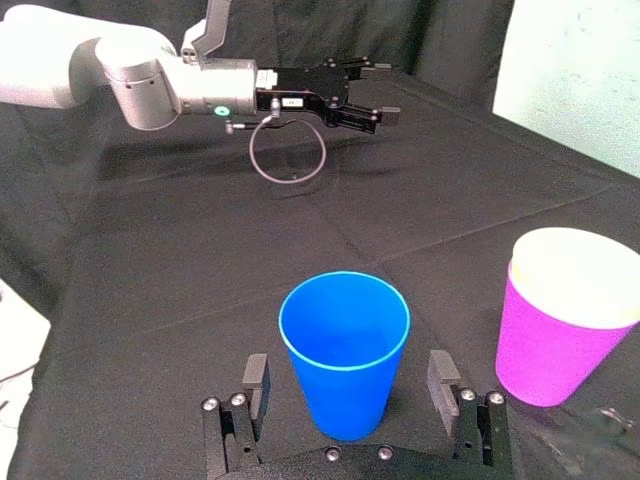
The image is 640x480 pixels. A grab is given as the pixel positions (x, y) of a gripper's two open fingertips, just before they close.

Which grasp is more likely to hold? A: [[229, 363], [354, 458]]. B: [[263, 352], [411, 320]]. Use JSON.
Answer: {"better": "B", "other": "slips"}

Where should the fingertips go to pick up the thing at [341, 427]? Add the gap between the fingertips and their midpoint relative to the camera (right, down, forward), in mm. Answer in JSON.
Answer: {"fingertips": [[265, 353], [426, 351]], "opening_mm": 85, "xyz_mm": [11, 56, 208]}

